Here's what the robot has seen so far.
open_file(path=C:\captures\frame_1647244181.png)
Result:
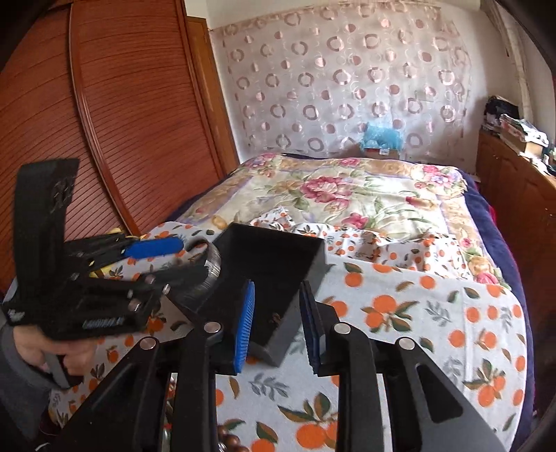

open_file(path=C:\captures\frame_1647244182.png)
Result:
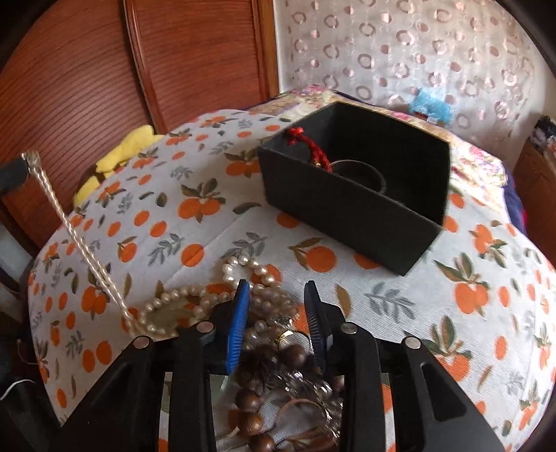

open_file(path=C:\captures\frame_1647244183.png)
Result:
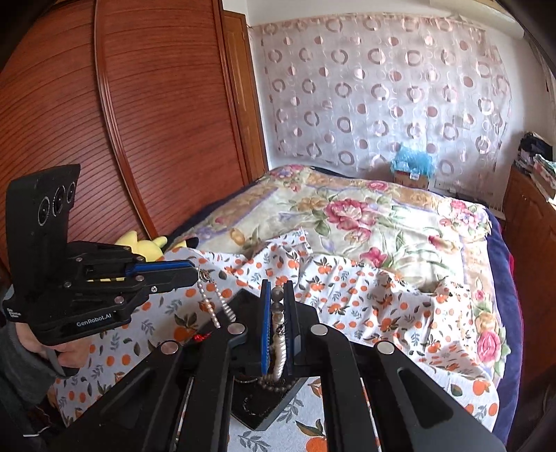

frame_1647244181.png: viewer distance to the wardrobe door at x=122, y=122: 66 centimetres
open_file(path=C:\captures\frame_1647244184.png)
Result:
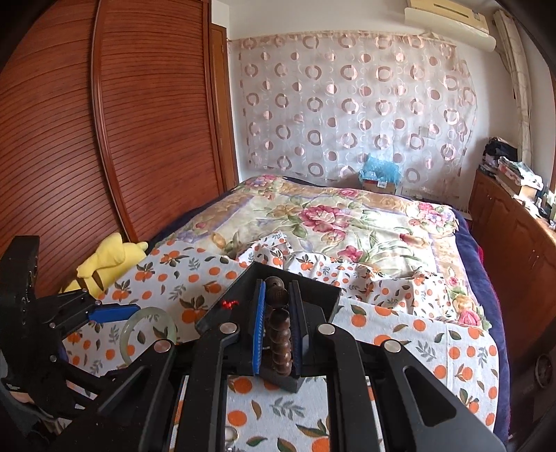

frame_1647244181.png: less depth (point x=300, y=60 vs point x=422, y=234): Point x=422, y=234
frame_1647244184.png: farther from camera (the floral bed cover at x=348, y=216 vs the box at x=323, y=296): The floral bed cover
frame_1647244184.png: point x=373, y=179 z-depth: 167 centimetres
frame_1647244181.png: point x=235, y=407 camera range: 15 centimetres
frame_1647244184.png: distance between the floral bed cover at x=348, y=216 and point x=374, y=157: 104 centimetres
